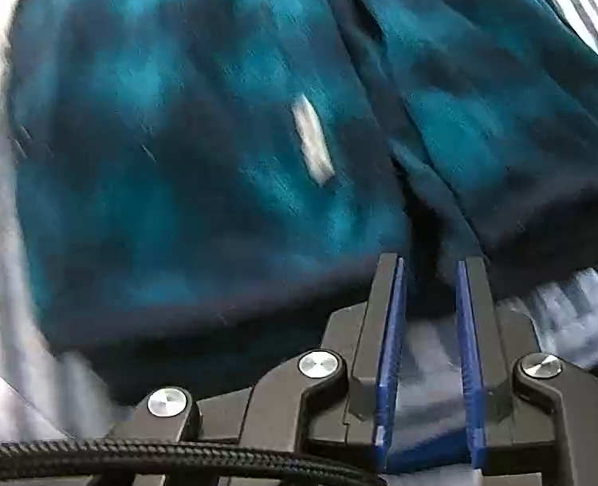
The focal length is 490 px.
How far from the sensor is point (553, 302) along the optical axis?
0.654 feet

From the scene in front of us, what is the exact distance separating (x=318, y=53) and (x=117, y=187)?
0.092 m

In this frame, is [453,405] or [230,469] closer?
[230,469]

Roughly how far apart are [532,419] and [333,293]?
9.0 centimetres

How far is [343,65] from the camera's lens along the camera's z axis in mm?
183

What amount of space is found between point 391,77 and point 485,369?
0.136 metres

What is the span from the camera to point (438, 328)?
0.621 feet

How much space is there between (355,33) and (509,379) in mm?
160

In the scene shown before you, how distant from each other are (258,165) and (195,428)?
0.347 feet

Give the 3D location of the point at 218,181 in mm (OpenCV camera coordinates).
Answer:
(-27, -20, 164)

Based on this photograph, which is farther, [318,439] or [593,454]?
[318,439]

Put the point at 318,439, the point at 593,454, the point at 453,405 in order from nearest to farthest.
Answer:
1. the point at 593,454
2. the point at 318,439
3. the point at 453,405

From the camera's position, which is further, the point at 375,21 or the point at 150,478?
the point at 375,21

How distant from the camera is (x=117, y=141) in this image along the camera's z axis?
16.2 centimetres

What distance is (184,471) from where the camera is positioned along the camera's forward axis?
0.211 feet

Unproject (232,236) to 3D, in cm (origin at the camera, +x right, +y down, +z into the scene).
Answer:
(-2.2, -0.2, 16.1)

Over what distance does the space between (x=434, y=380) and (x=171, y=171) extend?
0.123 metres

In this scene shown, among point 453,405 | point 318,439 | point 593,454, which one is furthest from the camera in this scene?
point 453,405

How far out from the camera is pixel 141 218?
0.159 meters

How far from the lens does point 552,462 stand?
0.210 feet

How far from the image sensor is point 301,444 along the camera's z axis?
7.2 cm

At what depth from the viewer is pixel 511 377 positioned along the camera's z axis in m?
0.077

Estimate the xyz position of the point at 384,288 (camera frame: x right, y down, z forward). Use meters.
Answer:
(0.018, 0.010, 0.107)
